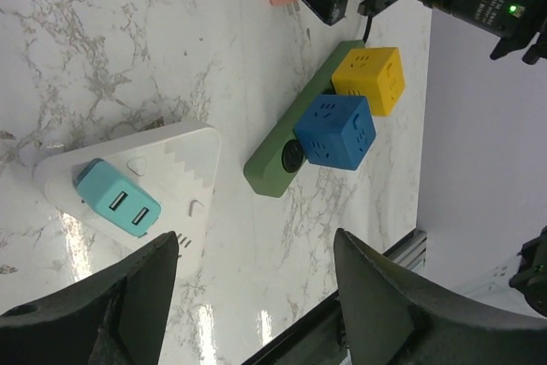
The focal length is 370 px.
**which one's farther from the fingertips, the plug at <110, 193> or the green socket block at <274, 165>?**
the green socket block

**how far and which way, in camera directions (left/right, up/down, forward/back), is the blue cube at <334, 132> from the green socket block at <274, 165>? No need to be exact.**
right by 6 cm / up by 3 cm / back by 3 cm

